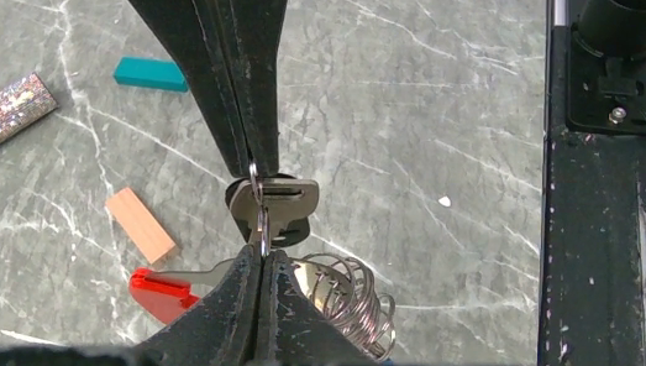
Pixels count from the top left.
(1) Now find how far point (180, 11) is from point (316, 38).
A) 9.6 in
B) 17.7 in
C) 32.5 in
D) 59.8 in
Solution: B
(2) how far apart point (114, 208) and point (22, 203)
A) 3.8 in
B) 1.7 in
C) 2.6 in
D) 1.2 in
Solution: A
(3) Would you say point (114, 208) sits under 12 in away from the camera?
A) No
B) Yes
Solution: A
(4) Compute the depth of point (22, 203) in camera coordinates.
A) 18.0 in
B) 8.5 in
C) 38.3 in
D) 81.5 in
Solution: A
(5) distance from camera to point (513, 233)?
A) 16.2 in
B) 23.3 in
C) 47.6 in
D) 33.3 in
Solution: A
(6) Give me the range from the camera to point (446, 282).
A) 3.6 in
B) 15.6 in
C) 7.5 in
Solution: B
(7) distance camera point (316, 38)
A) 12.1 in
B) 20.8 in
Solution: B
